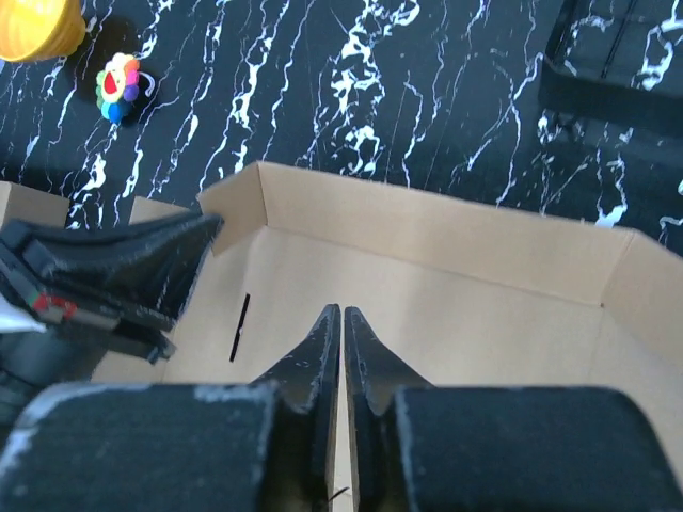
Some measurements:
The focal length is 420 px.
Locate the box floor and estimate the distance from the camera (centimetres). Answer: [449, 288], 30.6 cm
The spot at pixel [320, 182] is how far from the spot at pixel [190, 56]? Answer: 24.8 cm.
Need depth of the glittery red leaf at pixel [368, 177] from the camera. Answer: Not visible.
quick check: the spot at pixel [396, 243] or the spot at pixel [653, 358] closer to cam? Answer: The spot at pixel [653, 358].
